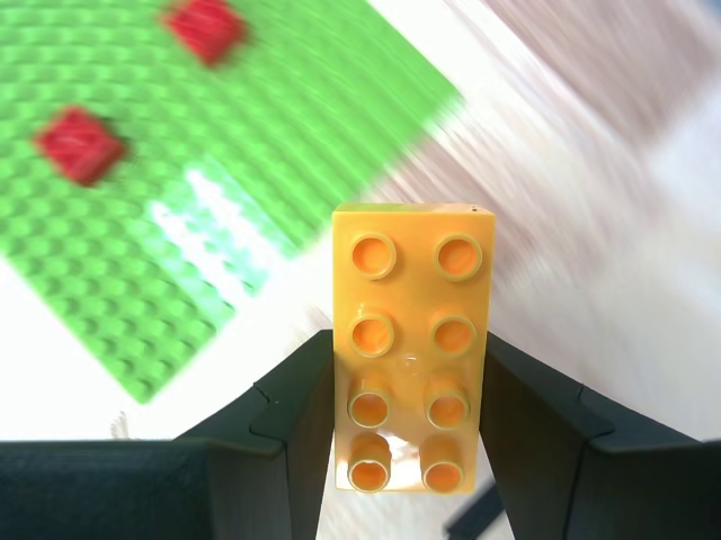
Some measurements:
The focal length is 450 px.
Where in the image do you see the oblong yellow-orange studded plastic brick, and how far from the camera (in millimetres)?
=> (411, 336), 93 millimeters
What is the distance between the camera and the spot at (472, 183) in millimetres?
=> 259
